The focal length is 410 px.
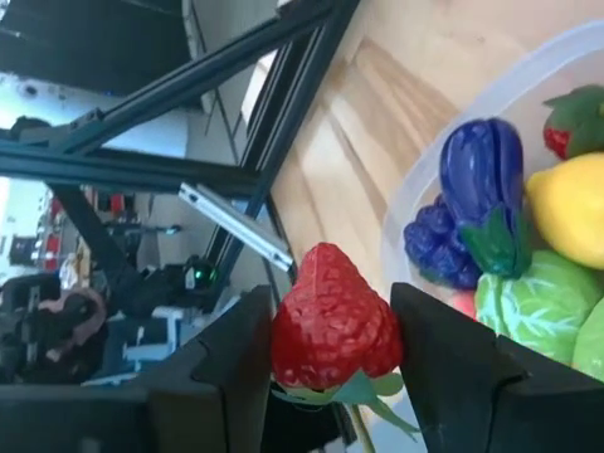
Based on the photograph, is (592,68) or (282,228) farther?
(282,228)

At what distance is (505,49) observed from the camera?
0.762ft

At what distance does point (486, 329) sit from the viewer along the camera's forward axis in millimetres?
77

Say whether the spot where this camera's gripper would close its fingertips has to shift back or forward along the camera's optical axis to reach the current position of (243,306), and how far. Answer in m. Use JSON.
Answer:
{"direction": "back", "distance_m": 0.019}

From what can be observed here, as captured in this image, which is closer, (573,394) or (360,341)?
(573,394)

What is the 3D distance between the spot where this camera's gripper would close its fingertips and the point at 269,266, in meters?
0.375

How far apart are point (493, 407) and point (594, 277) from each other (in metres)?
0.121

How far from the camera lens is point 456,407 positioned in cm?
7.5

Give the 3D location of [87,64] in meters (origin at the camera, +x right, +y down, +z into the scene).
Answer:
(-1.746, -1.314, 3.274)

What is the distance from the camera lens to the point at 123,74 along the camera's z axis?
338.0cm

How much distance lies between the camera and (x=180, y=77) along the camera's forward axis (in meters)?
0.364

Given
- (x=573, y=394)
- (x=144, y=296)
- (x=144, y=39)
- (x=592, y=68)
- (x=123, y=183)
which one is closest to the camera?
(x=573, y=394)

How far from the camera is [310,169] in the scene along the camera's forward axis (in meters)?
0.418

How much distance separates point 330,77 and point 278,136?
0.291 ft

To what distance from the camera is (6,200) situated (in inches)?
186.57

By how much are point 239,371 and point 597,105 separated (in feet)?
0.545

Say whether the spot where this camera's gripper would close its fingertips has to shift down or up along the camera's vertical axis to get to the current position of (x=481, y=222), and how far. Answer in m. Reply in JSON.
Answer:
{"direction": "up", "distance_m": 0.021}

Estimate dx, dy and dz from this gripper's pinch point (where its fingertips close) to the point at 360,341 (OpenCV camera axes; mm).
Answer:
(5, 6, -18)

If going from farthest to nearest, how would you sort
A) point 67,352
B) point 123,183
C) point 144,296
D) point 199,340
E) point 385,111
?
point 144,296, point 67,352, point 123,183, point 385,111, point 199,340

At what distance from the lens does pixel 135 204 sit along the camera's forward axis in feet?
14.464

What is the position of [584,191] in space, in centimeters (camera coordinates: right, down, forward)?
(10.3, -1.3, 15.0)

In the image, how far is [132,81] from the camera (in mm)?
3401

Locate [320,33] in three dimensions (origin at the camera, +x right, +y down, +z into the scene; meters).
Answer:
(0.016, -0.178, 0.377)

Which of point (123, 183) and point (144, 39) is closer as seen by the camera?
point (123, 183)

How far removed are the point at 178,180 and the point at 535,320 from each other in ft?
1.245

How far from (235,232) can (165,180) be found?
9.4 centimetres

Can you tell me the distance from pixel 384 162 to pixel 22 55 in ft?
12.385
